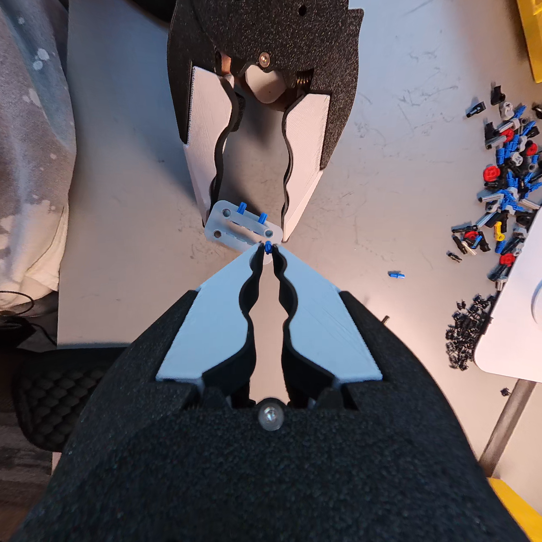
closer to camera (the white tray at pixel (x=516, y=322) vs the surface at (x=306, y=1)): The surface at (x=306, y=1)
estimated depth of the surface at (x=422, y=306): 0.276 m
the surface at (x=82, y=341) camera range: 0.259 m
point-to-point distance the white tray at pixel (x=516, y=322)–the surface at (x=466, y=304): 0.071 m
